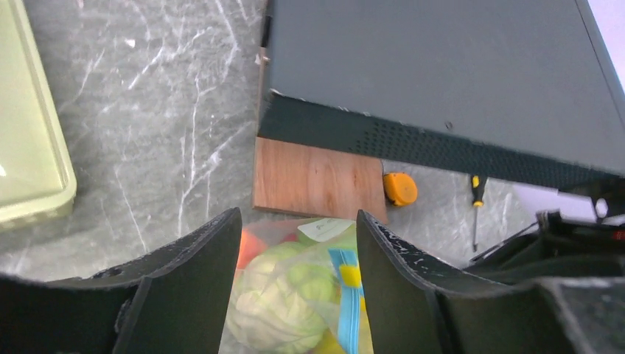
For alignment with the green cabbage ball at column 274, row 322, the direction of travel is left.
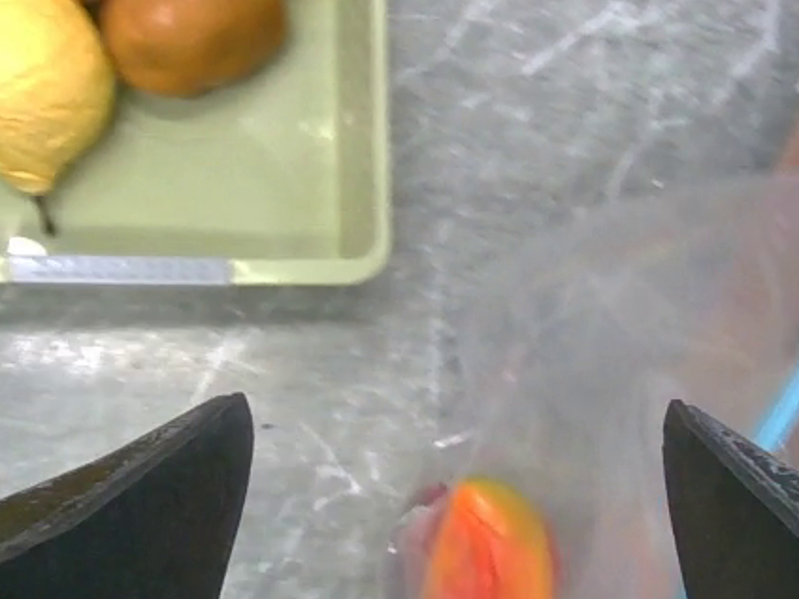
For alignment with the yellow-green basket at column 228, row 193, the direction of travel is left.
